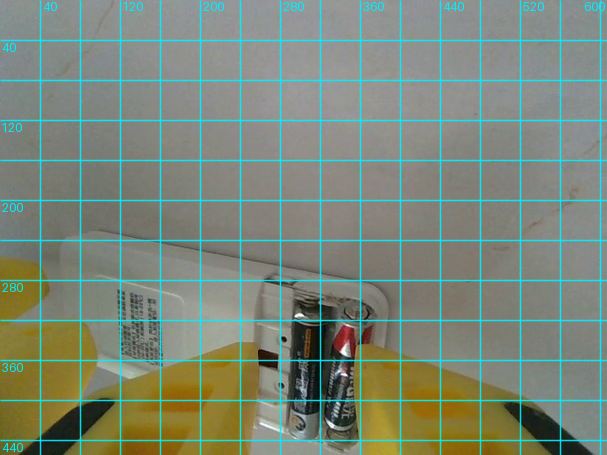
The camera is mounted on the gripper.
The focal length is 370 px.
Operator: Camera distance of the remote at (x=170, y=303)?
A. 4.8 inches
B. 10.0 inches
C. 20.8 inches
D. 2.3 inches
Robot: A
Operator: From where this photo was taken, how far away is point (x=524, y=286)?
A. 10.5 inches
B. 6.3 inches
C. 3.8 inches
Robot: C
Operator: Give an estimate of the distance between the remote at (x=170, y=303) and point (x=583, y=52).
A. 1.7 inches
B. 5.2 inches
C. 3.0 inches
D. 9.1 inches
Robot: B
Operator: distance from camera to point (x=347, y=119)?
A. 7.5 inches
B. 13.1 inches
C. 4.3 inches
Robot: C
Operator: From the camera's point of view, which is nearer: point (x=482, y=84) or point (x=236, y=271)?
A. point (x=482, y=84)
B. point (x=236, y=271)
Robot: A
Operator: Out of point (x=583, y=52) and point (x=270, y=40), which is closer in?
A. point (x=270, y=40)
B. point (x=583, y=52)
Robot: B
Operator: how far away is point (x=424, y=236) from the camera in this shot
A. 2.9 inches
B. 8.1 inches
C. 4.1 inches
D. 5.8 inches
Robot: C
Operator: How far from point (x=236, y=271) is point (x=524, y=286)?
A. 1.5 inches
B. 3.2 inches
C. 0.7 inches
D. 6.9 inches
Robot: B
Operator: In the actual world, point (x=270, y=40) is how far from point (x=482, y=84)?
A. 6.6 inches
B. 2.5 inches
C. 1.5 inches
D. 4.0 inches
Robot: B
